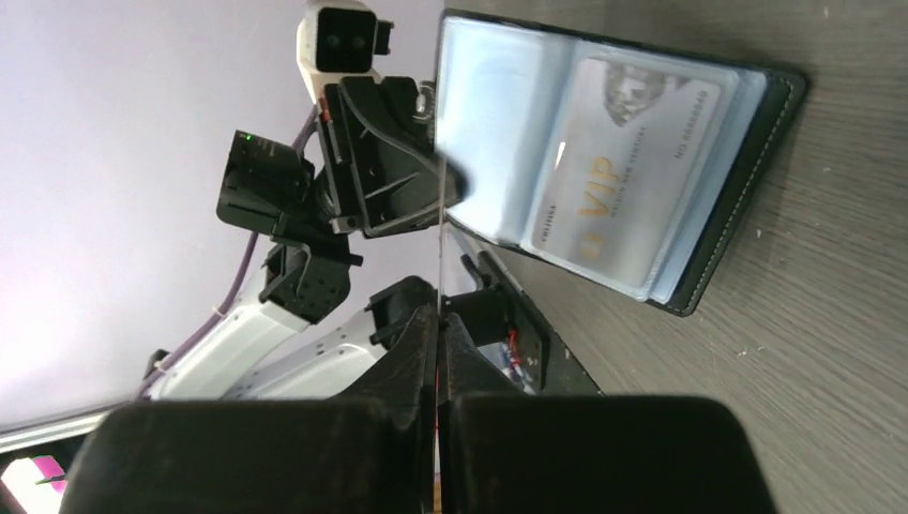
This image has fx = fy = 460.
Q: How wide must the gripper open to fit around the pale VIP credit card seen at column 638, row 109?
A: approximately 5 cm
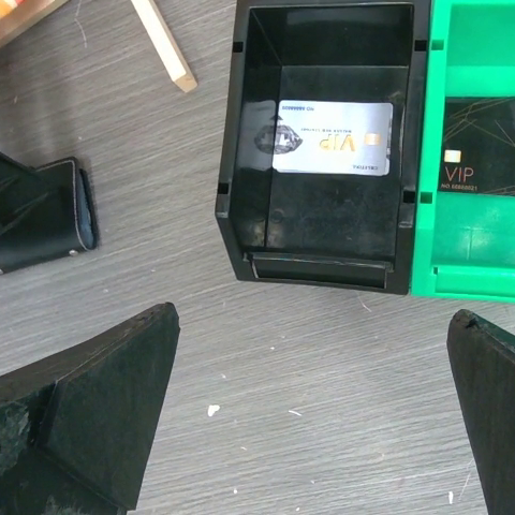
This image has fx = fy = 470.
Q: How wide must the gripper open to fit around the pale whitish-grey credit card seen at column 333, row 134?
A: approximately 5 cm
